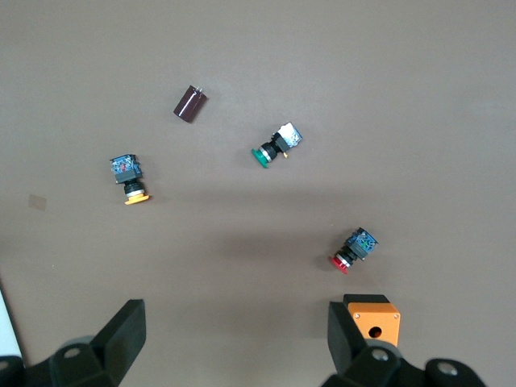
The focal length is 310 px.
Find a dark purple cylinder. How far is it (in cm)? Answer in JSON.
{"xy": [192, 101], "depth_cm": 48.3}
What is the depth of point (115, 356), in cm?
11.9
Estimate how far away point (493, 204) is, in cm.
53.7
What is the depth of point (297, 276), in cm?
55.9
